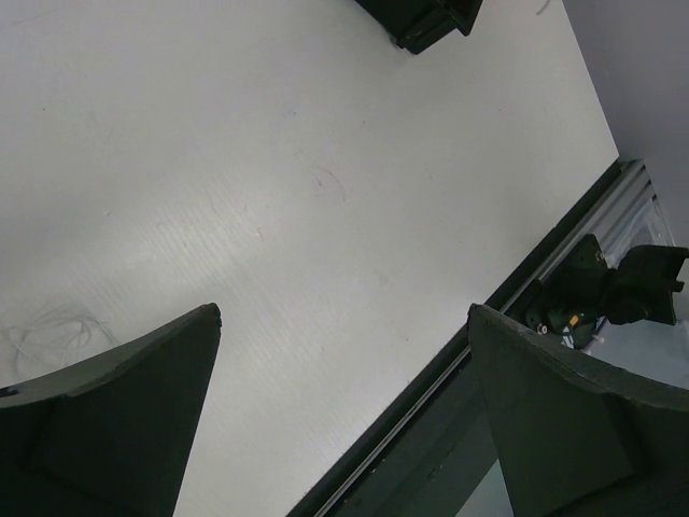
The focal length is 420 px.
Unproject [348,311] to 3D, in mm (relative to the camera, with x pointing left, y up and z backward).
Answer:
(-1, -46, -422)

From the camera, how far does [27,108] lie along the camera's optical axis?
29.3 cm

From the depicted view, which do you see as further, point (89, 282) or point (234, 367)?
point (234, 367)

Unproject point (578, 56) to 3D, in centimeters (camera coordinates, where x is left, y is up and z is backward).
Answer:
(-34.8, 31.4, -62.9)

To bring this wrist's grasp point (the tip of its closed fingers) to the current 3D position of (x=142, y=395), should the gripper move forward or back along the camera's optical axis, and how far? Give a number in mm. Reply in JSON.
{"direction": "back", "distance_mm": 55}

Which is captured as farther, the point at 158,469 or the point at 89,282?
the point at 89,282

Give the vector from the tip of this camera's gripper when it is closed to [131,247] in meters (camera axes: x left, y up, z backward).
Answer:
(0.165, 0.031, -0.176)

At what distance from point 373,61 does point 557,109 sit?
12.46 inches

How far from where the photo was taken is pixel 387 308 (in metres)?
0.45

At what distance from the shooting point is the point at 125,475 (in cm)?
8.7

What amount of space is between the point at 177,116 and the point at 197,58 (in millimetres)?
55

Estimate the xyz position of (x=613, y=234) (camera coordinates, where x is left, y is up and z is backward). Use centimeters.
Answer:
(-42.4, 4.9, -66.7)

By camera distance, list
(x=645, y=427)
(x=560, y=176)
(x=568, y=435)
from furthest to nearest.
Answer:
1. (x=560, y=176)
2. (x=568, y=435)
3. (x=645, y=427)

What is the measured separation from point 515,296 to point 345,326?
0.26 metres

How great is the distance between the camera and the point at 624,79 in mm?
658

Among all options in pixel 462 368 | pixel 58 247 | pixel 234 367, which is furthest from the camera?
pixel 462 368

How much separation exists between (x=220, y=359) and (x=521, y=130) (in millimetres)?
473

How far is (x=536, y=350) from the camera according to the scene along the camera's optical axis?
0.10 m

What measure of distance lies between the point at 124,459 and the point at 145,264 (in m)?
0.27

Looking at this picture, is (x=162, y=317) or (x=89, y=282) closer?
(x=89, y=282)

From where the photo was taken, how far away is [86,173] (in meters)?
0.31

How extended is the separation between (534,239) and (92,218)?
20.27 inches

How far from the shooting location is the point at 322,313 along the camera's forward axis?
0.41 m

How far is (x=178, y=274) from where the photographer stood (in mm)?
342

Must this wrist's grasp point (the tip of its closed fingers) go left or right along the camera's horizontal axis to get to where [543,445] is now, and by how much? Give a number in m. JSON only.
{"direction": "right", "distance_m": 0.045}

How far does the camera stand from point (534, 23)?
578 mm

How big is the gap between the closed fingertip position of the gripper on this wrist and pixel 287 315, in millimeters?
248
